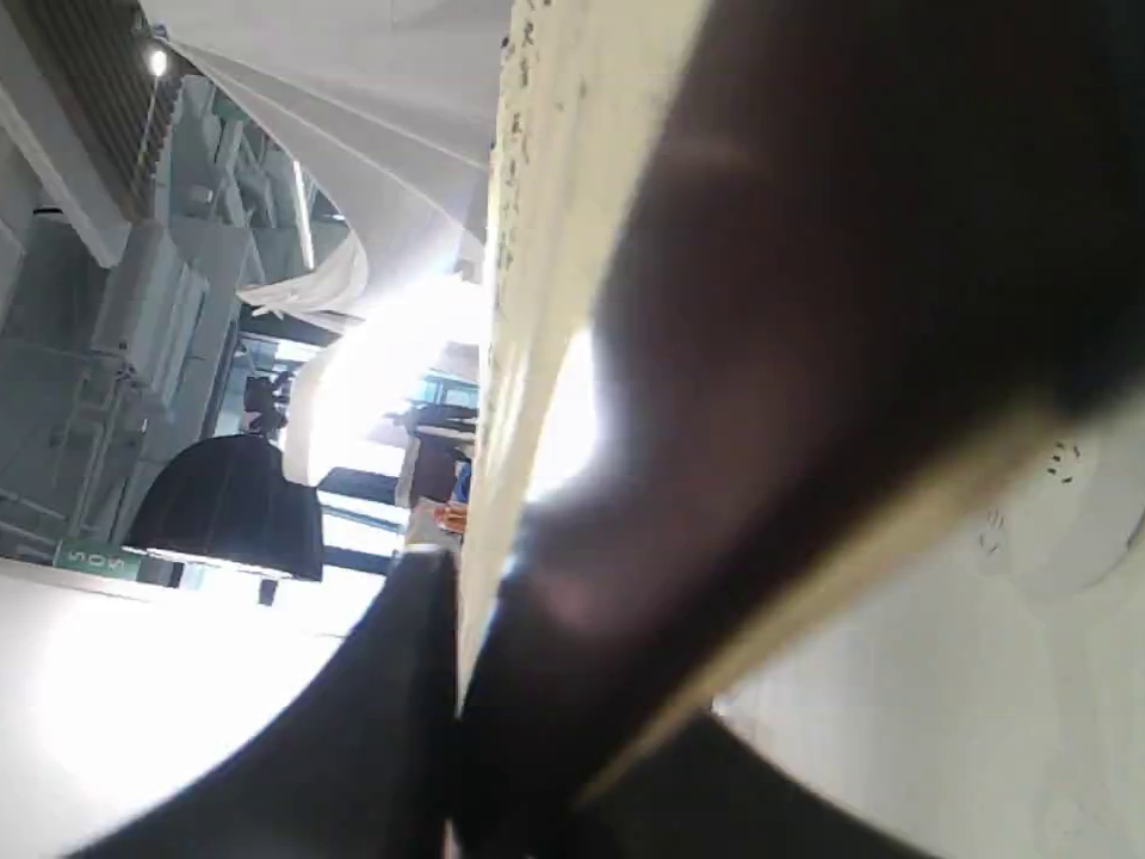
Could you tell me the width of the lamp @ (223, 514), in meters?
roughly 0.711 meters
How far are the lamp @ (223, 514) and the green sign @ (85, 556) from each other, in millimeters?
My estimate is 1286 millimeters.
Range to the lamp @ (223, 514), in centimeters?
Estimated at 420.4 centimeters.
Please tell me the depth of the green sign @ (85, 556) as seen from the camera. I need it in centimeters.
It's 509.7 centimeters away.
